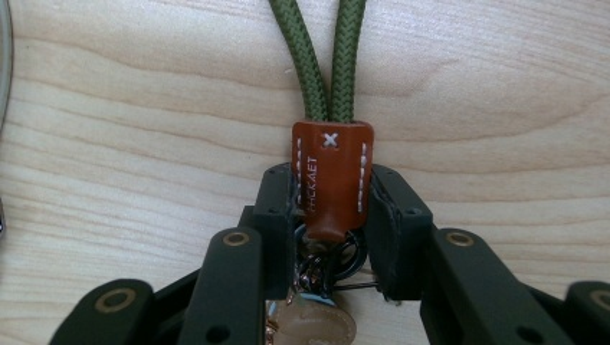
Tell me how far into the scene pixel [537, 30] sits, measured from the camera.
Its depth is about 93 mm.

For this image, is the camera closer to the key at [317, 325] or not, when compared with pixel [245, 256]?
no

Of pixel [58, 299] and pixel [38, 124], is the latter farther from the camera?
no

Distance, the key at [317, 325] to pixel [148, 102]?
Best guess: 87 mm.

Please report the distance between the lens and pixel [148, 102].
I'd say 100 mm.

